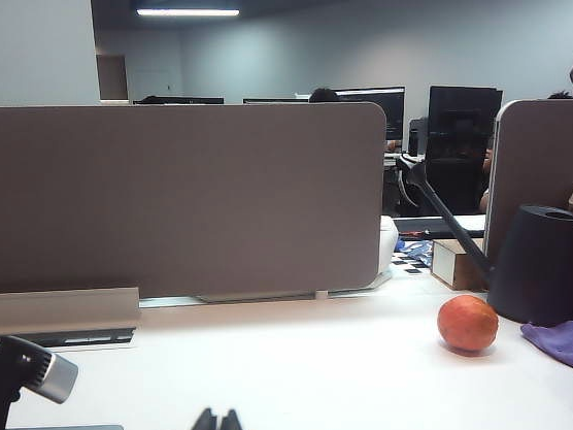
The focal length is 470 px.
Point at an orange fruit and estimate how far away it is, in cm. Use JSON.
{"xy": [468, 322], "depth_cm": 62.6}
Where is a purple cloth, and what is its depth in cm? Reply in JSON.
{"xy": [564, 340], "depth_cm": 65.1}
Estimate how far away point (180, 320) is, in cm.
77.1
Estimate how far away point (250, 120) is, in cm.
74.3
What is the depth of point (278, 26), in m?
5.021
